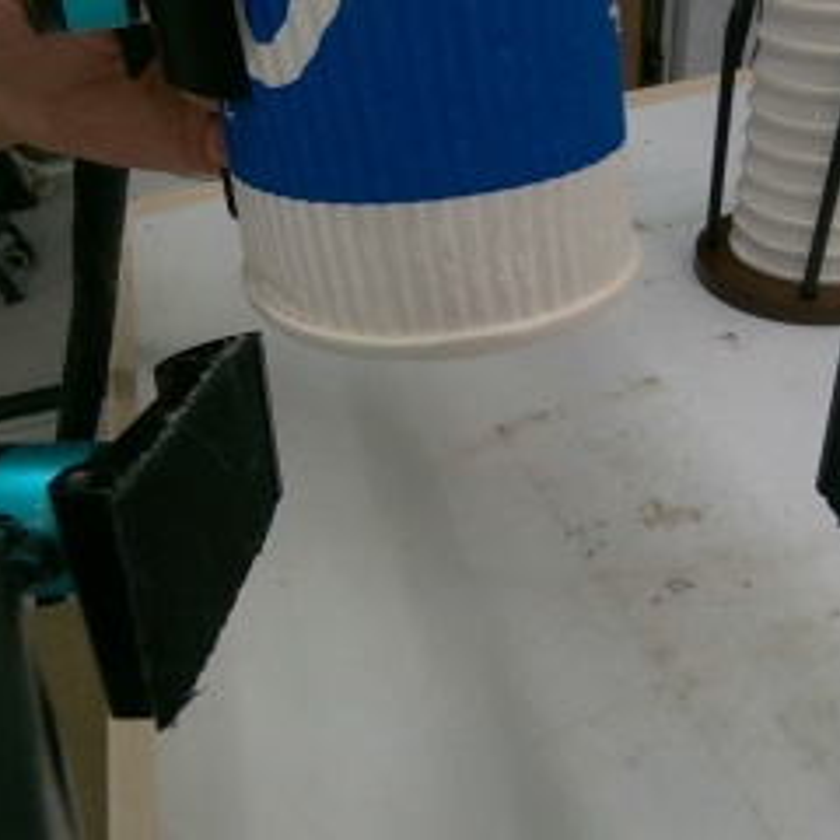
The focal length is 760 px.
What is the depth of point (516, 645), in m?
0.229
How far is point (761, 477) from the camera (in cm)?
27.6
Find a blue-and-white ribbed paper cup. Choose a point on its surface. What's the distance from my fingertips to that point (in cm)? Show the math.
Where the fingertips would meet: pixel (550, 463), depth: about 11.2 cm
Blue-and-white ribbed paper cup: pixel (425, 131), depth: about 9.7 cm
Forward = object depth - fingertip depth = 9.7 - 11.2 = -1.5 cm
Right of the fingertips: about -1.7 cm
Down from the fingertips: about -4.3 cm
Distance = sqrt(forward^2 + right^2 + down^2) = sqrt((-1.5)^2 + (-1.7)^2 + (-4.3)^2) = 4.9 cm
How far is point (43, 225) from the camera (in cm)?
203.8
